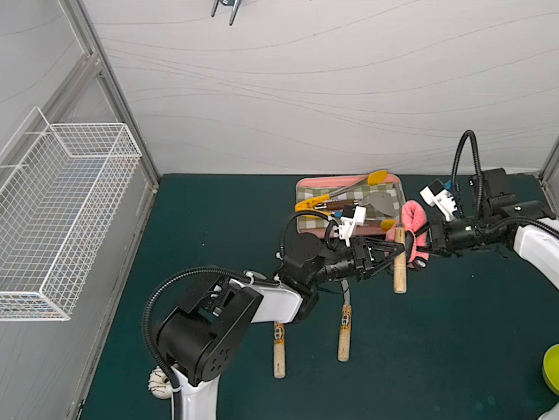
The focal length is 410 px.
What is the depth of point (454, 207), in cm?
79.2
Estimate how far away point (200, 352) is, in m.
0.499
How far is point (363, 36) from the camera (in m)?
0.943
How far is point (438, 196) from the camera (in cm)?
80.2
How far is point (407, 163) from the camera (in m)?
1.259
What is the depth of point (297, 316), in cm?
72.8
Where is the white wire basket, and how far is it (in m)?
(25, 235), 0.699 m
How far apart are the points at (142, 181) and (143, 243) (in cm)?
23.3
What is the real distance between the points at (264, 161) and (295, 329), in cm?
52.5
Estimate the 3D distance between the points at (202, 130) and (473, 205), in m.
0.777
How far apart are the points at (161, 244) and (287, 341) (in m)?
0.446
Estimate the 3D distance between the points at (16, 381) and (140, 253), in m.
0.415
